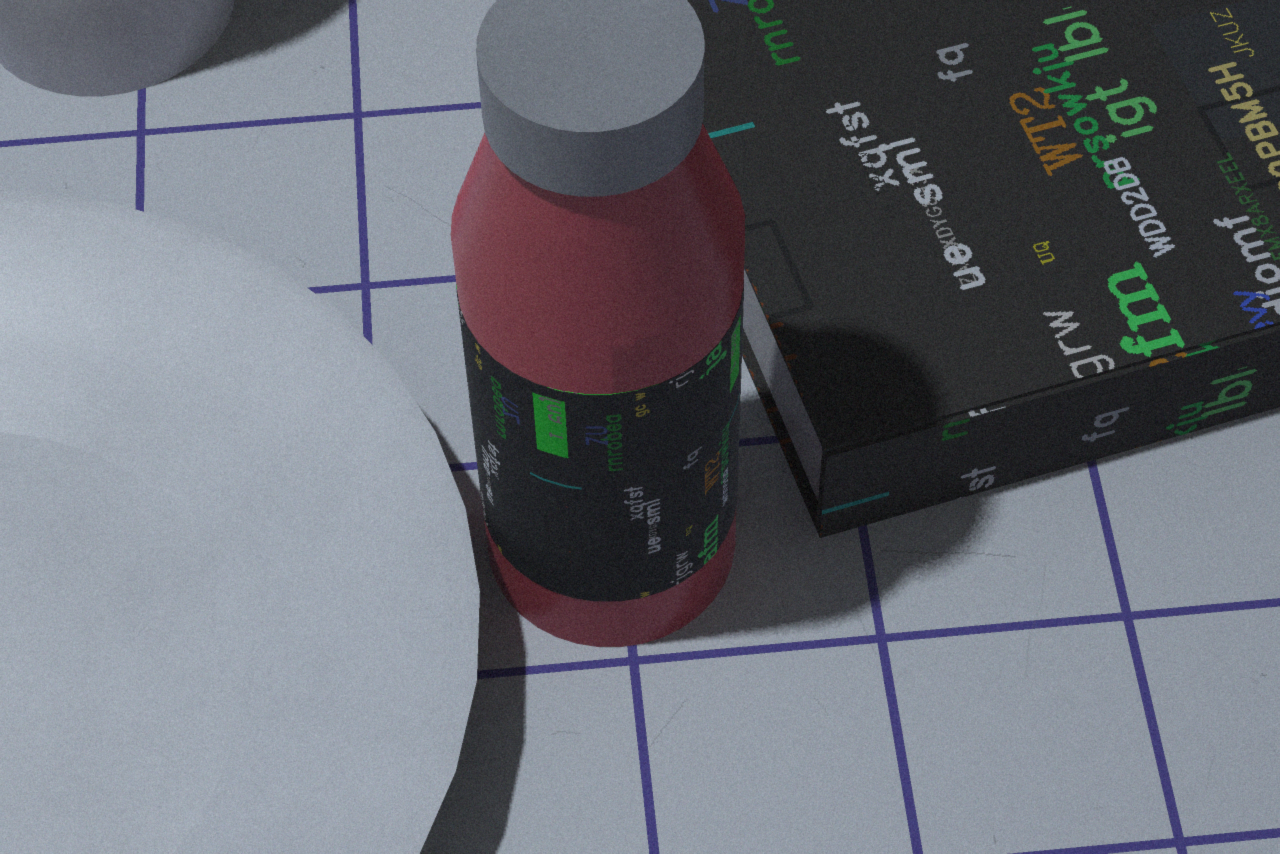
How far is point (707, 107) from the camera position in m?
0.46

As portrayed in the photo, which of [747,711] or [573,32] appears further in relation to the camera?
[747,711]

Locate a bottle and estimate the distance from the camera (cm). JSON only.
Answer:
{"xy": [601, 318], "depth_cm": 35.8}

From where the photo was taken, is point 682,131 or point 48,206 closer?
point 682,131

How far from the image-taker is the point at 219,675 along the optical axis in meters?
0.42

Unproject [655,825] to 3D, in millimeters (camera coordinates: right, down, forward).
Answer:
(2, 63, 412)

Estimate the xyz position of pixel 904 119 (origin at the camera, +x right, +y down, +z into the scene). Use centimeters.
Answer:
(4.7, -5.4, 46.0)

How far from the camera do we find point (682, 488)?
0.40 meters

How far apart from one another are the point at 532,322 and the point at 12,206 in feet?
0.46

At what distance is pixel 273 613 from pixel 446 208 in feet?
0.31

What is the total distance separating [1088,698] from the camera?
16.70 inches

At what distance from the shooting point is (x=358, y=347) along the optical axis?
1.442 feet

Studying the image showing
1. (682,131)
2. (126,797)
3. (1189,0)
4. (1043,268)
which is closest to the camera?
(682,131)

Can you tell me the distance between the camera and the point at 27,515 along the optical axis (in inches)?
17.40

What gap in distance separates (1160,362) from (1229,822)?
7.6 cm

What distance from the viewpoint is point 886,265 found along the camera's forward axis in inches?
17.41

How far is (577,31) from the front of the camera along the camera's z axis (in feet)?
1.12

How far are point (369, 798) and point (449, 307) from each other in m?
0.11
